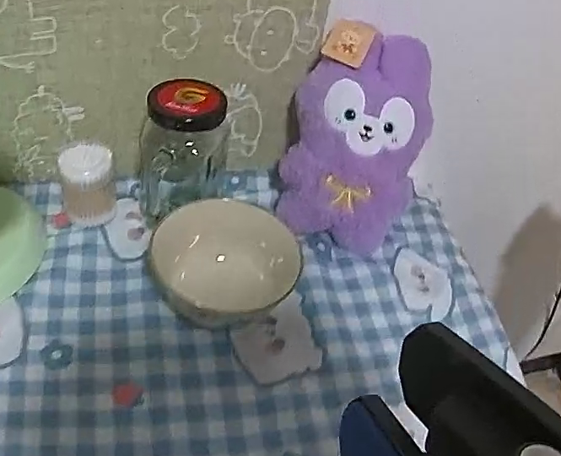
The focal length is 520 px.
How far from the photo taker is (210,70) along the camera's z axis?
50.0 centimetres

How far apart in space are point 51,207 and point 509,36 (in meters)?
0.567

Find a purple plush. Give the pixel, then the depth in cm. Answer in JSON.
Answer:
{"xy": [358, 149], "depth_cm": 48.6}

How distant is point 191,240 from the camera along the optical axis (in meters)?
0.451

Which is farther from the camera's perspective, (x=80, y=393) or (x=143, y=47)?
(x=143, y=47)

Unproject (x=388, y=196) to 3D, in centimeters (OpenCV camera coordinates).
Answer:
(10.8, -3.1, 50.9)

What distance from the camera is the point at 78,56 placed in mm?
449

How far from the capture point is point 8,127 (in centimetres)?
47.9

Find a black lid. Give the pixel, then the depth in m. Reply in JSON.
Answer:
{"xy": [187, 106], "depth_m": 0.437}

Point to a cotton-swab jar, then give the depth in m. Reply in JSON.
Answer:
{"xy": [87, 184], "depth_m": 0.461}

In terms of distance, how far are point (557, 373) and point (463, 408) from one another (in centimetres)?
161.0

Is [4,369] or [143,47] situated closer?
[4,369]

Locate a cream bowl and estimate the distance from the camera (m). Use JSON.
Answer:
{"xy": [226, 262], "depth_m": 0.463}

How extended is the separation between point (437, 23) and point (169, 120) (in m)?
0.316

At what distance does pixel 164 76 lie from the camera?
49.1cm

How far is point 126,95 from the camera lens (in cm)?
49.3

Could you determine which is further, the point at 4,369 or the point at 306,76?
the point at 306,76

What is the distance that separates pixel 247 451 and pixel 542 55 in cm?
57.2

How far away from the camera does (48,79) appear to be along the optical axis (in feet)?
1.498

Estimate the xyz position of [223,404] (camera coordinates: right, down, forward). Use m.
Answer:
(-0.041, 0.141, 0.398)

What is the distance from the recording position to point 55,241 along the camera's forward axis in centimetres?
47.7
